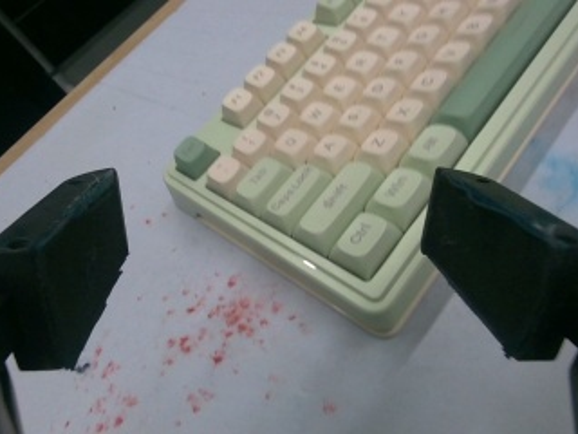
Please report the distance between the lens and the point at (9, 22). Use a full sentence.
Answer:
As far as I can tell, the point at (9, 22) is 123.8 cm from the camera.
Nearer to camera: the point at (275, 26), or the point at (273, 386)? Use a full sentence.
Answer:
Looking at the point at (275, 26) and the point at (273, 386), the camera sits closer to the point at (273, 386).
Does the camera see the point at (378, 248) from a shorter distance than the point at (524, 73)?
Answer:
Yes
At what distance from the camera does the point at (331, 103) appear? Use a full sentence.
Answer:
The point at (331, 103) is at a depth of 19.3 cm.
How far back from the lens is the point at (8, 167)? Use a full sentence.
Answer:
Along the camera's viewing axis, the point at (8, 167) is 39.7 cm out.
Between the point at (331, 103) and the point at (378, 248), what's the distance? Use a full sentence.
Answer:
The 3D distance between the point at (331, 103) and the point at (378, 248) comes to 8.4 cm.
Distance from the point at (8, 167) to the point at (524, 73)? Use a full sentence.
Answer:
Measured point to point, the point at (524, 73) and the point at (8, 167) are 46.0 cm apart.
